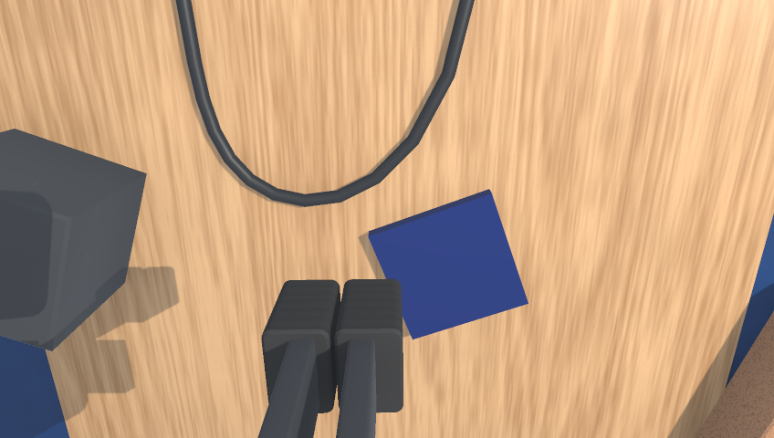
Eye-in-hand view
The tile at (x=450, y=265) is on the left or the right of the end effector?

right

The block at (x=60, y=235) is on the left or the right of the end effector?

left

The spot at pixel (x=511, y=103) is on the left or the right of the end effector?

right

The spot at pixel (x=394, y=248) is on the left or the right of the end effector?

right

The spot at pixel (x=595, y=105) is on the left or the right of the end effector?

right

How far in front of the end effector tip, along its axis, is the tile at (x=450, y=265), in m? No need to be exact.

about 0.11 meters

